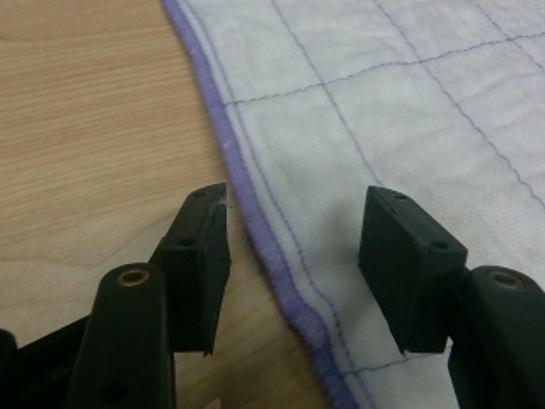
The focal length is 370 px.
camera depth of the spot at <246, 220>: 4.5 inches
closer one (the spot at <293, 264>, the spot at <191, 290>): The spot at <191, 290>
further back: the spot at <263, 169> or the spot at <496, 87>: The spot at <496, 87>
the spot at <135, 72> depth value: 5.5 inches
the spot at <498, 186> depth from viewpoint: 4.9 inches
